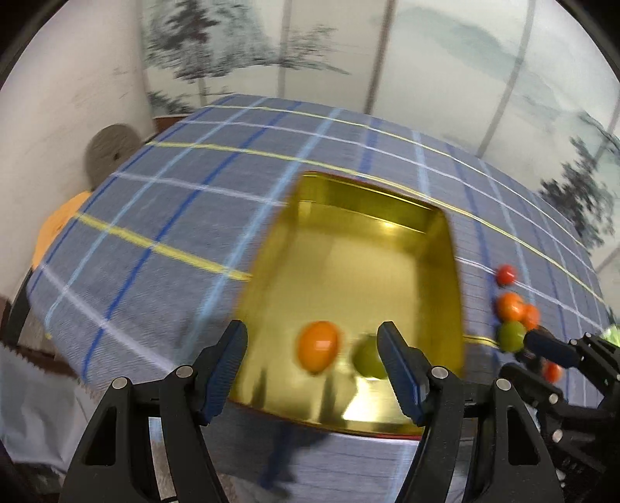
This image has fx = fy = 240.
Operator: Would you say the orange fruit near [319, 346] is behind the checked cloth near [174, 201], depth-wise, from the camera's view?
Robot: no
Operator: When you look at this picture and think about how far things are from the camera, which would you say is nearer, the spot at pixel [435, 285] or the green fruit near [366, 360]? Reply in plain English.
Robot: Of the two, the spot at pixel [435, 285] and the green fruit near [366, 360], the one nearest the camera is the green fruit near [366, 360].
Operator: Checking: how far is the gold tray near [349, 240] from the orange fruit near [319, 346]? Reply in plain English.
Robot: The orange fruit near [319, 346] lies at a distance from the gold tray near [349, 240] of about 13.5 cm.
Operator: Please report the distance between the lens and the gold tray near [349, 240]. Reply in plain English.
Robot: From where the picture was taken, the gold tray near [349, 240] is about 26.1 cm away.
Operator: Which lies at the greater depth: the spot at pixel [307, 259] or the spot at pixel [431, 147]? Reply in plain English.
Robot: Ranking the spot at pixel [307, 259] and the spot at pixel [431, 147] by depth, the farther comes out as the spot at pixel [431, 147].
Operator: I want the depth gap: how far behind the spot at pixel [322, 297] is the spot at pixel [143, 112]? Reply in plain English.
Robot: Measured from the camera, the spot at pixel [143, 112] sits behind the spot at pixel [322, 297] by 87.1 cm.
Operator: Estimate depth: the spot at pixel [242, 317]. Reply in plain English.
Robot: Along the camera's viewing axis, the spot at pixel [242, 317] is 16.6 cm out.
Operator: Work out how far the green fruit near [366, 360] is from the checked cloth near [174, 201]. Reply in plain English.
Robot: The green fruit near [366, 360] and the checked cloth near [174, 201] are 29.4 cm apart.
